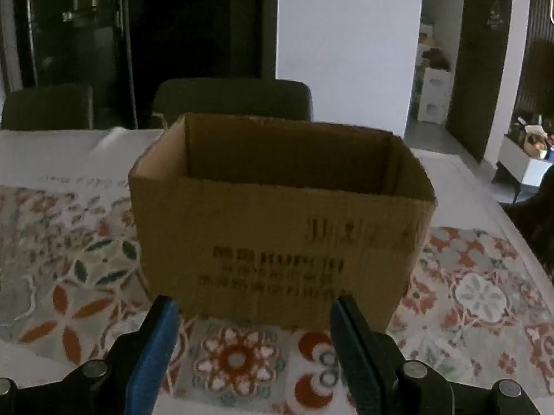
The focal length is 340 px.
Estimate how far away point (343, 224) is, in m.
0.24
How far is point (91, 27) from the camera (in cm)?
144.5
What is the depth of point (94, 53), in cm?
152.5
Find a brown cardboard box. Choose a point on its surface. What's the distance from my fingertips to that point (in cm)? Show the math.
Where the fingertips would meet: pixel (257, 304), depth ≈ 12.9 cm
Brown cardboard box: pixel (260, 219), depth ≈ 24.6 cm
Forward = object depth - fingertip depth = 24.6 - 12.9 = 11.7 cm
Right of the fingertips ≈ 0.3 cm
Down from the fingertips ≈ -2.9 cm
Straight-line distance = √(forward² + right² + down²) = √(11.7² + 0.3² + (-2.9)²) = 12.1 cm
